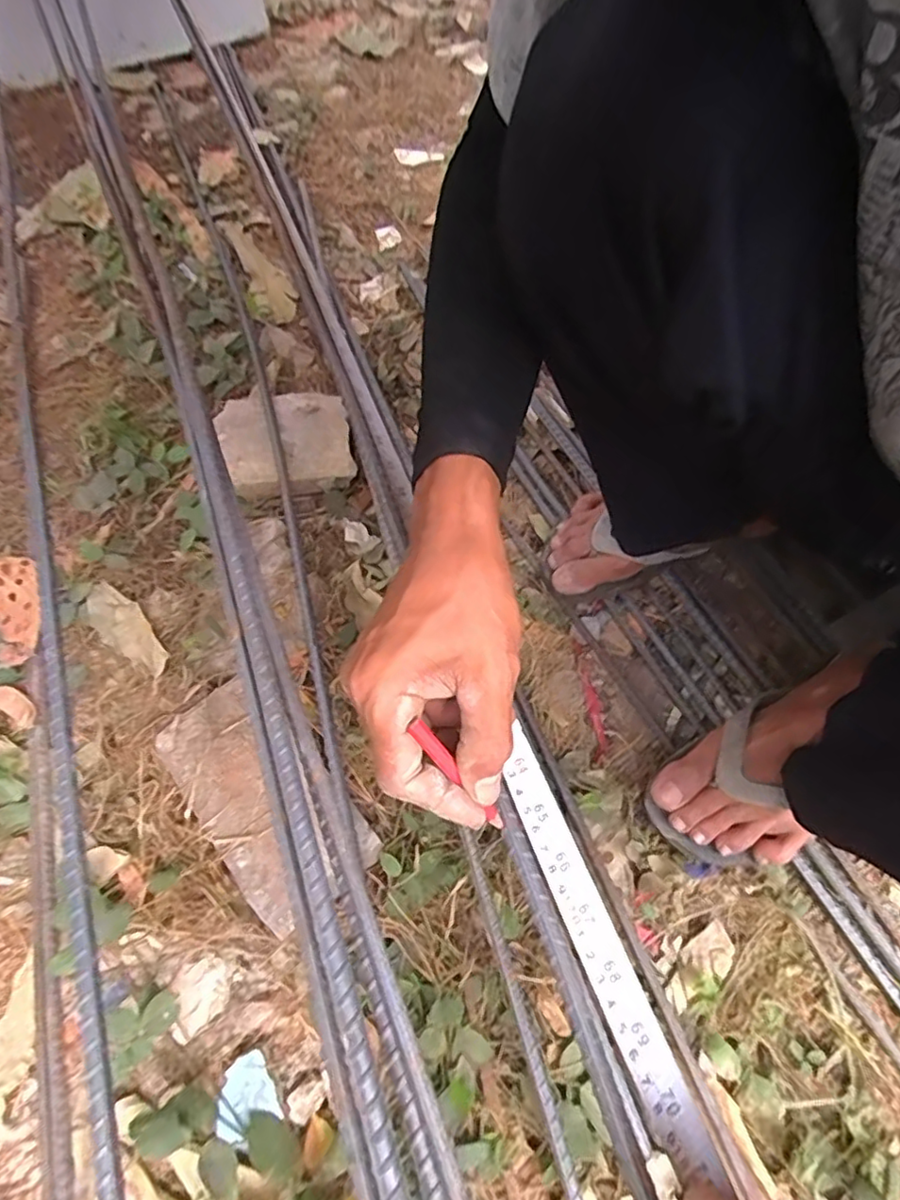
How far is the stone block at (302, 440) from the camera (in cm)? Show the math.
Edges: (219, 444), (350, 444)
Physical size ≈ 15.2 cm
Size in the image = 350 − 219 = 131 px
Focal length ≈ 610 px
Distance from the camera = focal length × physical size ÷ size in the image = 610 × 15.2 ÷ 131 = 70.8 cm
